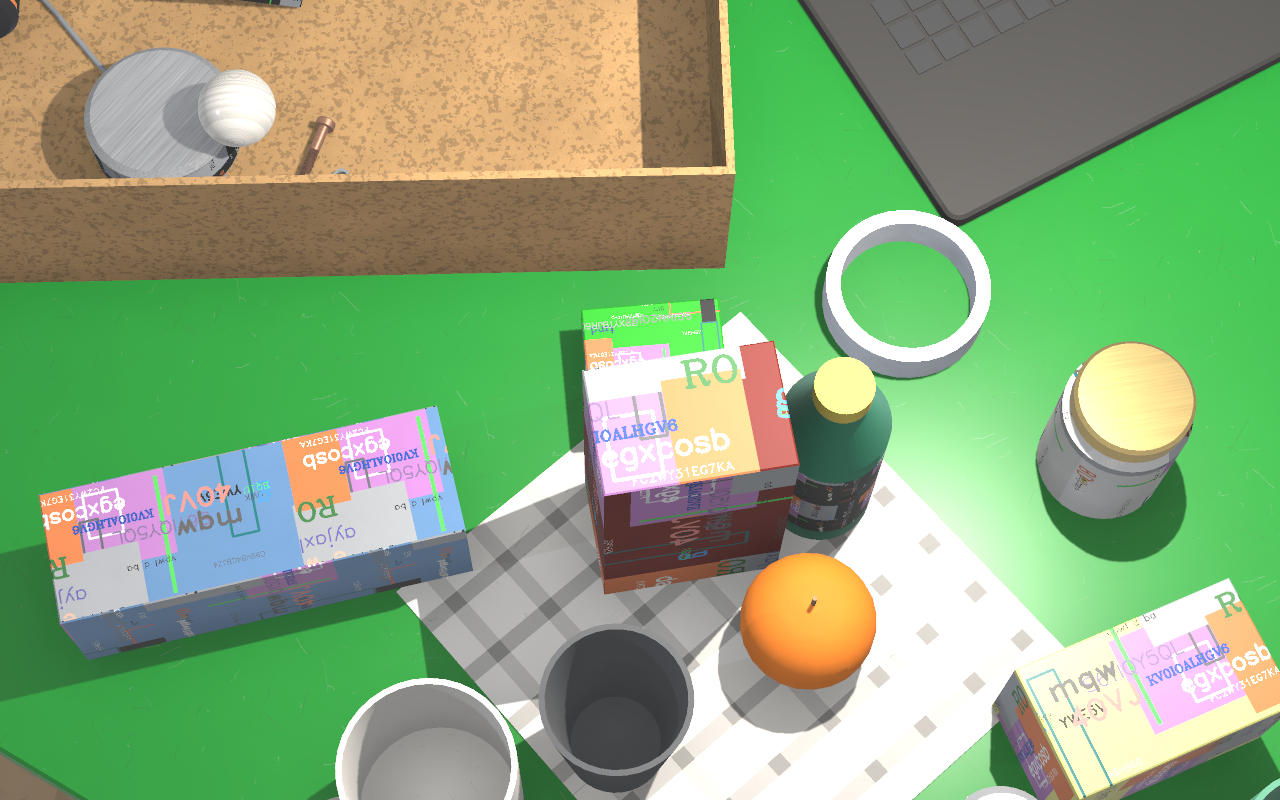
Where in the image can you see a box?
[688,465]

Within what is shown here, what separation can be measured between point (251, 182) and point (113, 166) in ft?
0.43

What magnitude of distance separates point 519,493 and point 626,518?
0.494ft

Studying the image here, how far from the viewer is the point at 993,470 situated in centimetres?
130.6

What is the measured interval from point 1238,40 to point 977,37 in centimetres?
15.4

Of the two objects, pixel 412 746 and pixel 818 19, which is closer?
pixel 412 746

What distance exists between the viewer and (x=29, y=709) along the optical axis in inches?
49.25

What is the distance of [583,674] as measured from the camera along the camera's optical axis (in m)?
1.21

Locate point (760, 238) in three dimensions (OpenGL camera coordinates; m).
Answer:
(0.069, 0.093, -1.355)

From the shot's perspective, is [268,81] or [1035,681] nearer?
[1035,681]

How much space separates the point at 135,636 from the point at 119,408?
14.1cm

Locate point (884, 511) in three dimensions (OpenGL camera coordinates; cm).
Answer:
(13.4, -6.1, -129.6)

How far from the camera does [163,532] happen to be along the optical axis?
1.21 m

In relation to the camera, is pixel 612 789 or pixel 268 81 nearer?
pixel 612 789

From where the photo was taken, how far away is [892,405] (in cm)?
131.9

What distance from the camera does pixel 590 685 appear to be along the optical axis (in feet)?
4.03

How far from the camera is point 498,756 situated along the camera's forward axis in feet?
4.07

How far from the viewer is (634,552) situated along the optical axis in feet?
3.98
